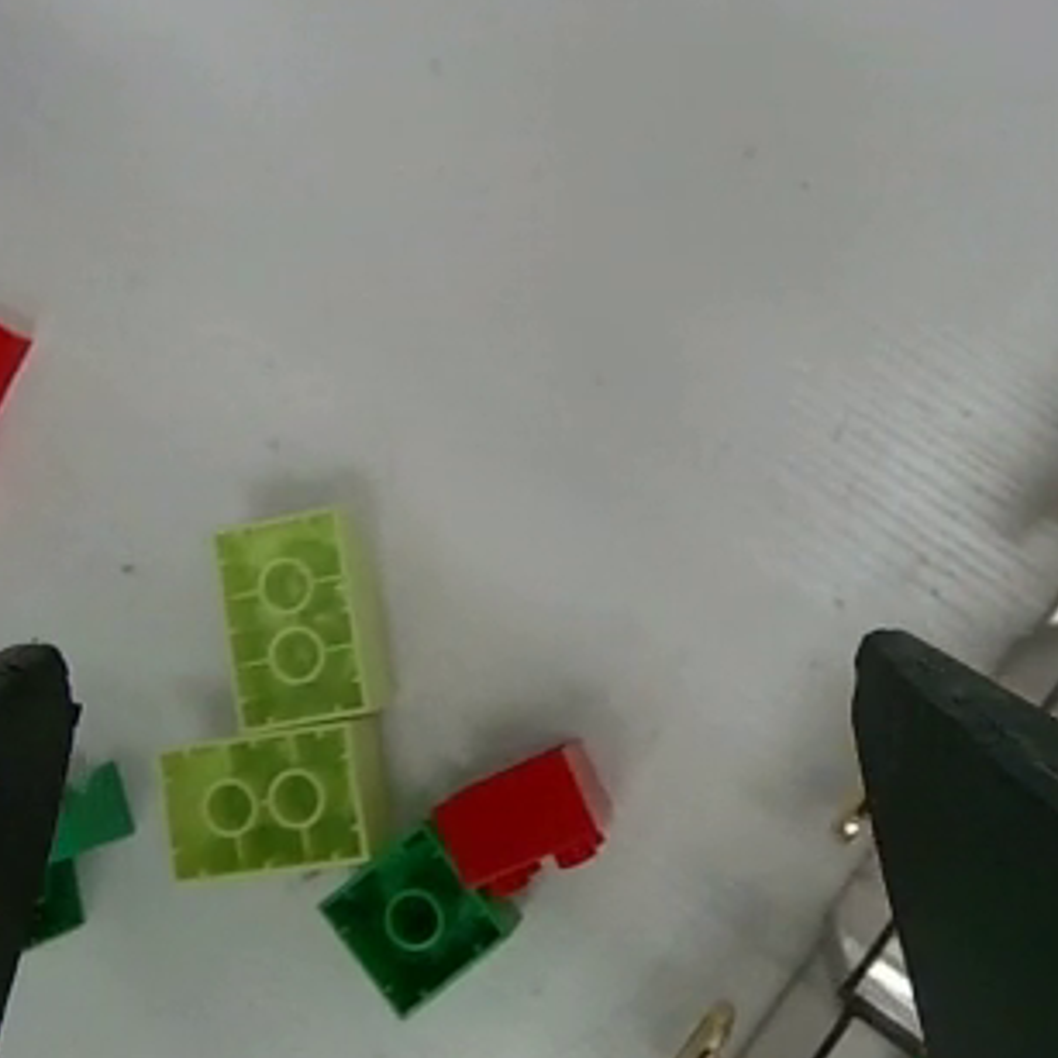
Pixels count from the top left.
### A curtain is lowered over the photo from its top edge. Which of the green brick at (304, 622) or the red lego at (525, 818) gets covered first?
the green brick

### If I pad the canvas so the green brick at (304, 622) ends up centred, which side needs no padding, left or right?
right

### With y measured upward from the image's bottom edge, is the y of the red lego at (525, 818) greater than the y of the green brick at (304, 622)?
no

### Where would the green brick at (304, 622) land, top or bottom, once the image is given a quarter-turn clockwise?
top

